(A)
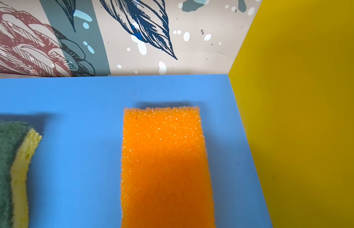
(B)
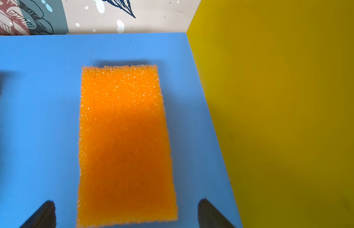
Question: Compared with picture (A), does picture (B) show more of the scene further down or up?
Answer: Down.

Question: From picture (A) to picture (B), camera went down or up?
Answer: Down.

